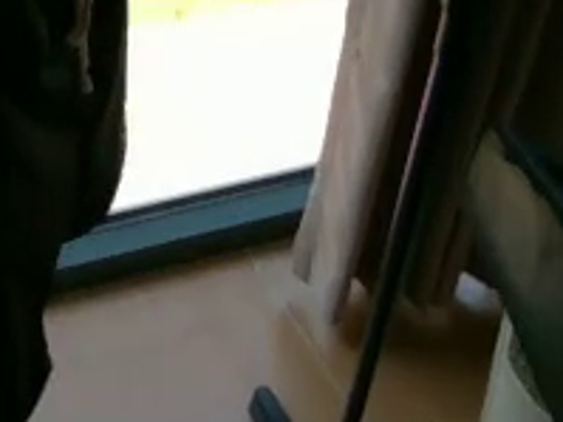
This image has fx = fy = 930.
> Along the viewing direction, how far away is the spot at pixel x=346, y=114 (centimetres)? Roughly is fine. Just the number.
142
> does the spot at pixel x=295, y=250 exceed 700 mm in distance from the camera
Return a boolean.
True
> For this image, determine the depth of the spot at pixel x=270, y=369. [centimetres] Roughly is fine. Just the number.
156
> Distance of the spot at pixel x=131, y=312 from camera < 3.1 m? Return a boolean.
True
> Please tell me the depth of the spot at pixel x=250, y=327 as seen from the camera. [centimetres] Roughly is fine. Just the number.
163
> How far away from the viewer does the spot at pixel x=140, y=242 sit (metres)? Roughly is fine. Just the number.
1.66
